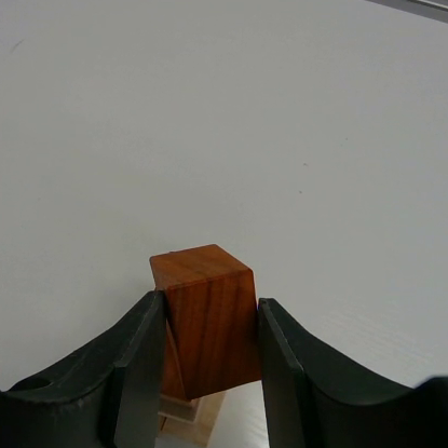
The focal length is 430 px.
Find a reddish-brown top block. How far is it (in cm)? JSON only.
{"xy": [207, 287], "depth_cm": 13.8}
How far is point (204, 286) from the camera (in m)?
0.138
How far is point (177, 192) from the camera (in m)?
0.289
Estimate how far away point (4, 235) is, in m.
0.273
